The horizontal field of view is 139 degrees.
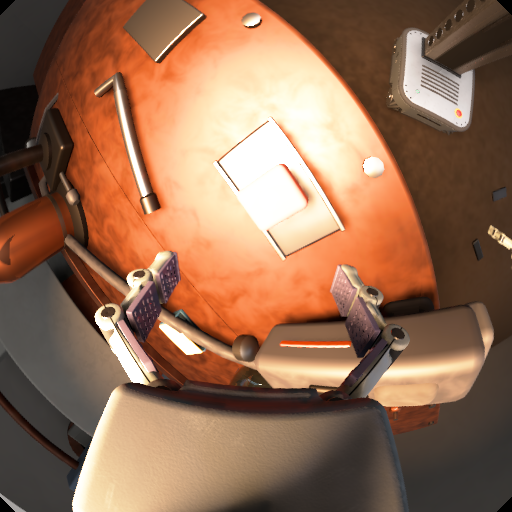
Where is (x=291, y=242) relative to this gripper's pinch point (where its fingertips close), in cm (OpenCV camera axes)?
(5.2, -3.0, 16.8)

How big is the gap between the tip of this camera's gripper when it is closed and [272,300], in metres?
0.276

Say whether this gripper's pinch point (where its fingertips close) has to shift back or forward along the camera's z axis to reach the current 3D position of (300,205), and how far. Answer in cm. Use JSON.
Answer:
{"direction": "forward", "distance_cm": 8.8}

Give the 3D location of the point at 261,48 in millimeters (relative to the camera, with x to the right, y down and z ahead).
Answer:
(8, -295, 197)

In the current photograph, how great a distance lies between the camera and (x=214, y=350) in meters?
0.459

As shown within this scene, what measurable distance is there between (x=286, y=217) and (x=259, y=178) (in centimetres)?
5.5

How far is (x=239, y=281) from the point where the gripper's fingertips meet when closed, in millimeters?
270

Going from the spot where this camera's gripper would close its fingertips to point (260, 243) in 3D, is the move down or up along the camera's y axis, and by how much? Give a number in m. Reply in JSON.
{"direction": "up", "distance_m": 0.031}

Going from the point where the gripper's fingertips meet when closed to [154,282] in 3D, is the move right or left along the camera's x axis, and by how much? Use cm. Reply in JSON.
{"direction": "left", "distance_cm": 5.5}

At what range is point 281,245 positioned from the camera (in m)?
0.315

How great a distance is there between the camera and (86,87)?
279 millimetres

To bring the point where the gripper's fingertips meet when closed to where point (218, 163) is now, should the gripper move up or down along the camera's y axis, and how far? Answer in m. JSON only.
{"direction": "up", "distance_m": 0.141}

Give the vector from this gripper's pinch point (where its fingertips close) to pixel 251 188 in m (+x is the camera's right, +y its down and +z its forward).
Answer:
(-0.006, -0.088, 0.095)

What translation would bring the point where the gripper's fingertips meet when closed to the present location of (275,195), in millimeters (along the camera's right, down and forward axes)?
(21, -77, 88)

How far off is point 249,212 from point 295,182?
0.066m

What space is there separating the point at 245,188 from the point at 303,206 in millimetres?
70

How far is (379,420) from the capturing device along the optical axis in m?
0.035

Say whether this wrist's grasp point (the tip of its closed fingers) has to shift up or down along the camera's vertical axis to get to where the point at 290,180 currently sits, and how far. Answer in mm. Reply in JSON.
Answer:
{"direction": "up", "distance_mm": 93}

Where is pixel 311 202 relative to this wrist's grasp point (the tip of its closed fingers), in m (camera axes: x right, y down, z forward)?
(0.074, -0.082, 0.131)

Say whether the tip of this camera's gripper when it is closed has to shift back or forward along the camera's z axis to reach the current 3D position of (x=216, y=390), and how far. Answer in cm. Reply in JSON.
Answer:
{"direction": "back", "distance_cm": 9.1}
